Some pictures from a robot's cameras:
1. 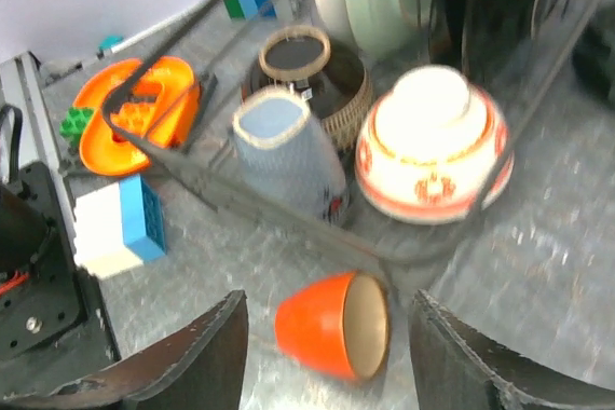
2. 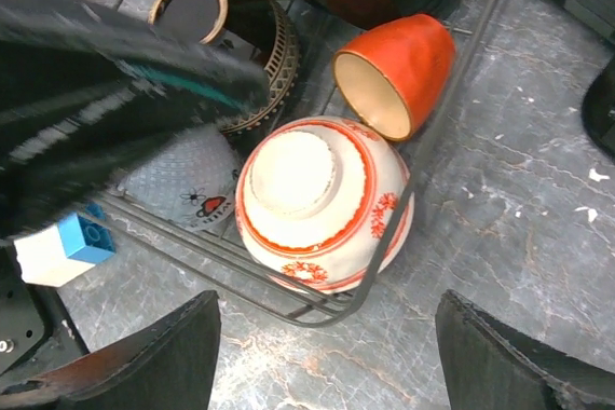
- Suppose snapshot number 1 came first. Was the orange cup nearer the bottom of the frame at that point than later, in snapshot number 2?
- Yes.
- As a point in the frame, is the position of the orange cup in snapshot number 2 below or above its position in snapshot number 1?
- Above.
